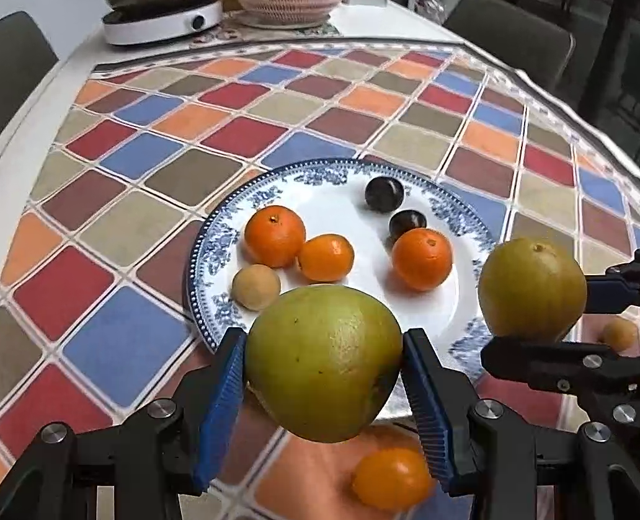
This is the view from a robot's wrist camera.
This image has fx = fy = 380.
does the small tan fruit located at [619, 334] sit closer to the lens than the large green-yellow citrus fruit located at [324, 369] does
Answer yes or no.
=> no
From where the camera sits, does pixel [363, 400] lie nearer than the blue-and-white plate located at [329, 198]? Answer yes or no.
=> yes
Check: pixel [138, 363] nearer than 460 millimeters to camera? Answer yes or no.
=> yes
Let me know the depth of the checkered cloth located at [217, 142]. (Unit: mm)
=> 358 millimeters
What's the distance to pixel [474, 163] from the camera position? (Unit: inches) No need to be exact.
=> 14 inches
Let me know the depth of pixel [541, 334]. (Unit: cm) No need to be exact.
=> 13 centimeters
